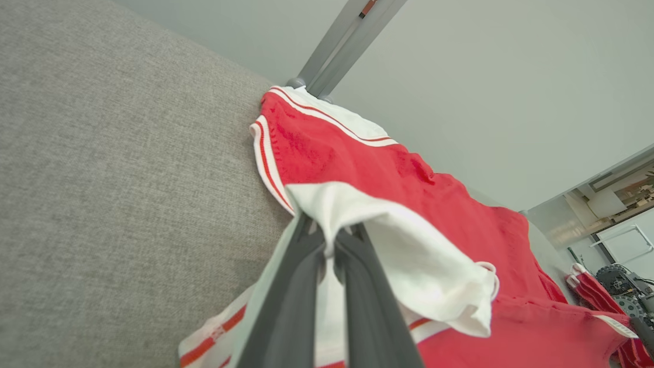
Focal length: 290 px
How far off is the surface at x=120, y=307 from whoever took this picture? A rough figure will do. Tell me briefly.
Seen from the camera, the surface at x=120, y=307 lies at a depth of 10 centimeters.
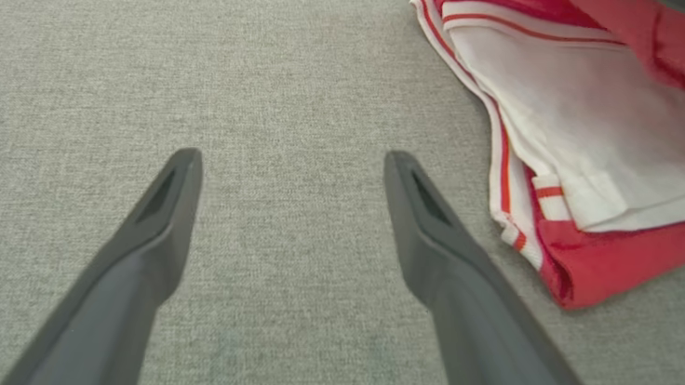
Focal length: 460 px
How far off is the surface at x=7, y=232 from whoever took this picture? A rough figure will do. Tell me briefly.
Seen from the camera, the surface at x=7, y=232 lies at a depth of 16 centimeters.
